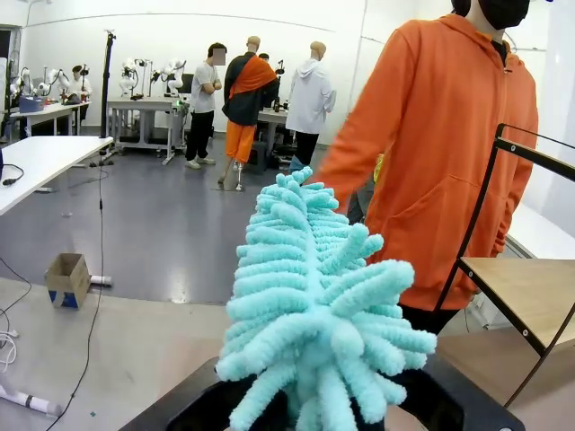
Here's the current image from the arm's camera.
- the shelf located at <526, 287> camera depth: 0.36 m
- depth of the spot at pixel <137, 265>: 1.97 m
- distant one of the spot at pixel <205, 179>, the spot at pixel <124, 31>: The spot at pixel <124, 31>
- depth reading for the spot at pixel <205, 56>: 4.78 m
- estimated depth of the spot at pixel <64, 404>: 0.97 m
- line length the shelf located at <526, 287> to the spot at pixel <205, 179>: 3.51 m
- camera-to-spot at pixel <163, 329> distance: 1.53 m
